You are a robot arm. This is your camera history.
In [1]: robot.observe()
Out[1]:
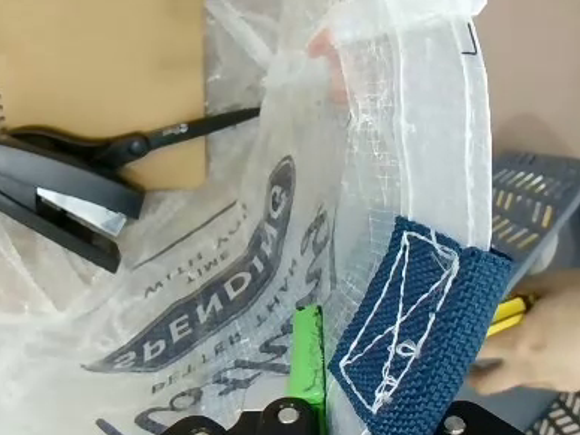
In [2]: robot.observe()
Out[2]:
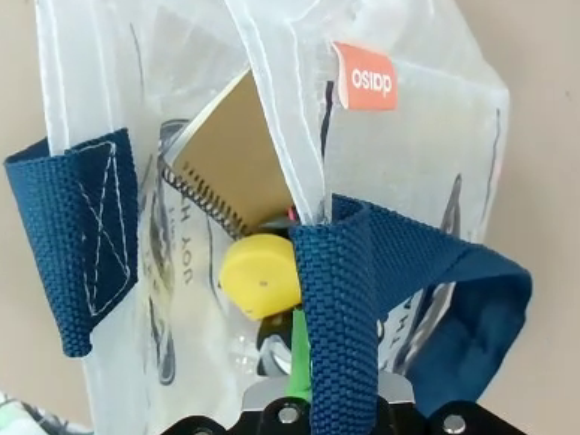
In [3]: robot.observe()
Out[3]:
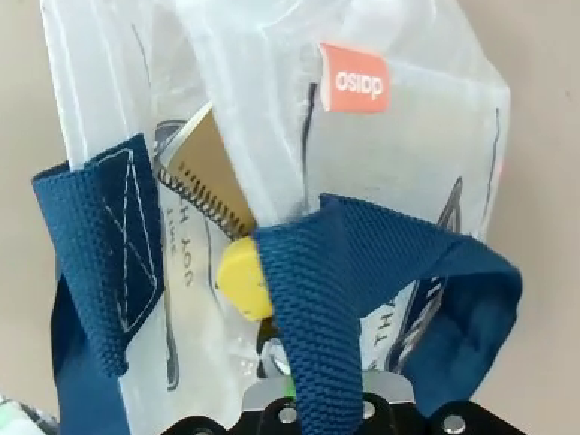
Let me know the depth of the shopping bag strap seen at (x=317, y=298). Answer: around 9.1 centimetres
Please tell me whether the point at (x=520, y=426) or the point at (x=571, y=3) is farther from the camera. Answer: the point at (x=520, y=426)
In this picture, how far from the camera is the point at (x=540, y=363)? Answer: around 37.5 centimetres
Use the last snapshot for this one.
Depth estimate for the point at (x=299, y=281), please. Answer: around 9.0 centimetres
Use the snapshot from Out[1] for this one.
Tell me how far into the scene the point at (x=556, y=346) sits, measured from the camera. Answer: around 29.4 centimetres
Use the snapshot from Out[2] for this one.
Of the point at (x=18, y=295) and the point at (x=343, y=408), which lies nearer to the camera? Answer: the point at (x=343, y=408)
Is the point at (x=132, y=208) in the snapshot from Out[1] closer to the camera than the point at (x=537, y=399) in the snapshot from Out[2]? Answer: yes
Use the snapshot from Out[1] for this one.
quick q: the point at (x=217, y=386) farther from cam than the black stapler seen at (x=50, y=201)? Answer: no
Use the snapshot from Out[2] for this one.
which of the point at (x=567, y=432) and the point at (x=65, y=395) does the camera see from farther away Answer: the point at (x=65, y=395)
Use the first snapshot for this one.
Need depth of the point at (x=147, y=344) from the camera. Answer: around 23.0 centimetres
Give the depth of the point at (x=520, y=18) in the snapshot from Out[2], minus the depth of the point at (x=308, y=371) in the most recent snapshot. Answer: 21.5 centimetres
